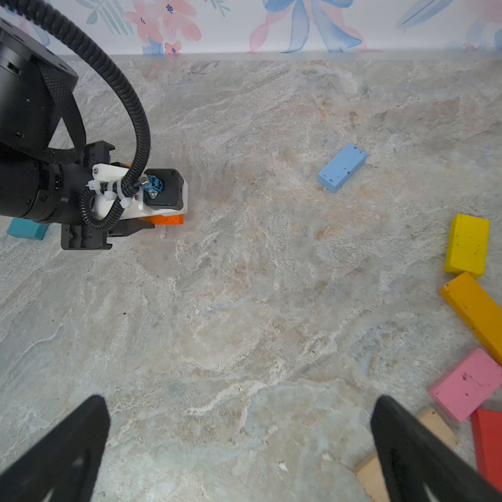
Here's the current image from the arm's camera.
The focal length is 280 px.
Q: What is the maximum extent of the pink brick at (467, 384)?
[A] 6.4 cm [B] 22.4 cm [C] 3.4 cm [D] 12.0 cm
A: [A] 6.4 cm
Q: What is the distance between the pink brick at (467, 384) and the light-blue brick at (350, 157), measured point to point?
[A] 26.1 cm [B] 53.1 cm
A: [A] 26.1 cm
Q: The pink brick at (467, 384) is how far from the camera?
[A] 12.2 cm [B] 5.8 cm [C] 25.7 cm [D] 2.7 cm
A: [C] 25.7 cm
